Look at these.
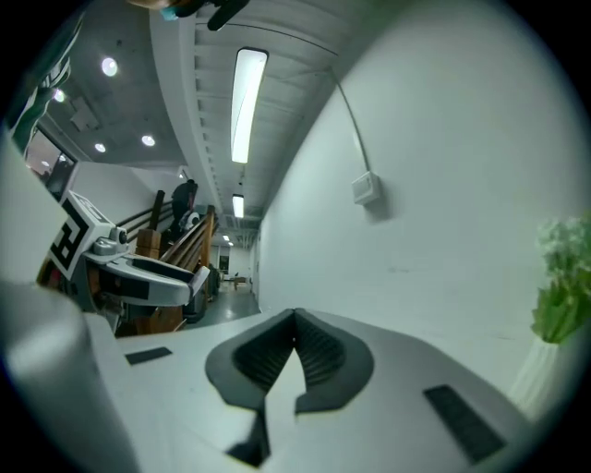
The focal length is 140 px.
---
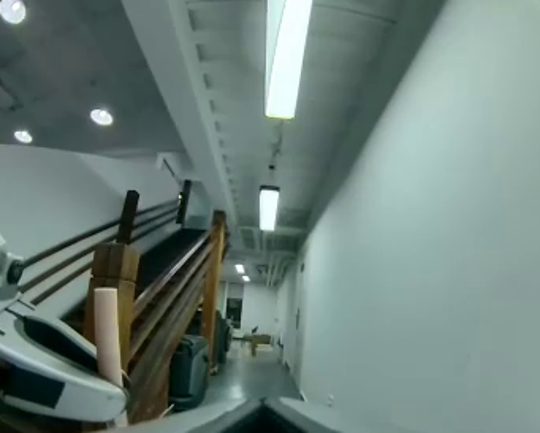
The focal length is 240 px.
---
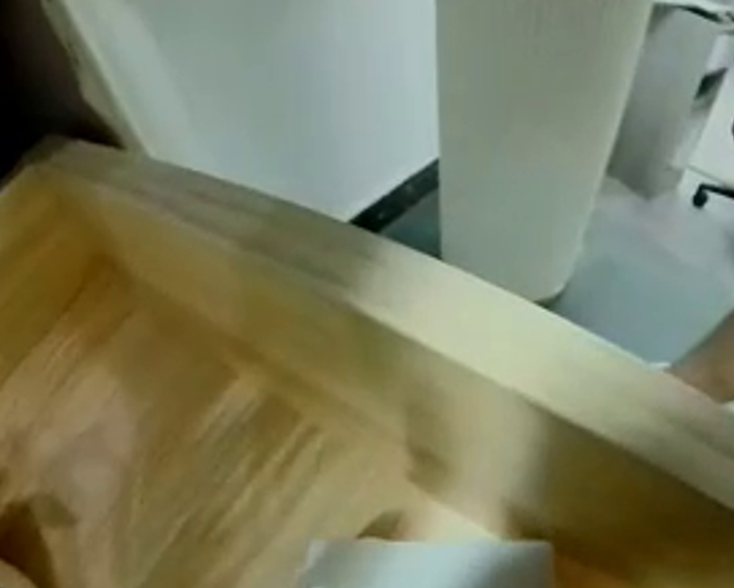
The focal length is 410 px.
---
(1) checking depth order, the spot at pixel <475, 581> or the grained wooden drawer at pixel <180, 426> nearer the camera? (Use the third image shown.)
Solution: The spot at pixel <475, 581>.
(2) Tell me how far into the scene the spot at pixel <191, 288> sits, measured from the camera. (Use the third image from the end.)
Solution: Roughly 12.8 cm.
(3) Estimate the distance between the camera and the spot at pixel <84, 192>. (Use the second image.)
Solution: Roughly 247.7 cm.
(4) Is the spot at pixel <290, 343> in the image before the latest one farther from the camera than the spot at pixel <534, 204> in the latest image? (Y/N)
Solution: Y.
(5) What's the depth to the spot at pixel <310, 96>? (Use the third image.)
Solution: Roughly 69.0 cm.
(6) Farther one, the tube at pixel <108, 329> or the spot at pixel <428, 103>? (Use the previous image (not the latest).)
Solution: The spot at pixel <428, 103>.
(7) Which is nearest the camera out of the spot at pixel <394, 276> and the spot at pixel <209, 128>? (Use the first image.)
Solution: The spot at pixel <394, 276>.
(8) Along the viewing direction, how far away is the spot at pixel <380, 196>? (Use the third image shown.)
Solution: Roughly 92.8 cm.
